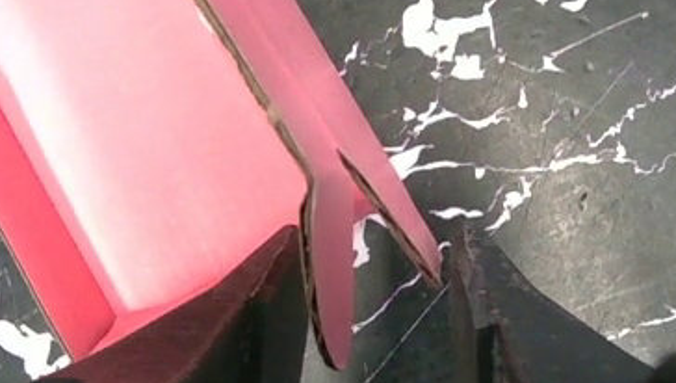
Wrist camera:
sensor-to-spot at (381, 10) distance:
0.20 m.
the spot at (355, 116) depth:
0.19 m.
farther from camera (the spot at (526, 326) vs the spot at (134, 103)):
The spot at (134, 103).
the spot at (403, 138) distance from lens:
0.20 m.
the spot at (177, 10) camera distance:
0.21 m.
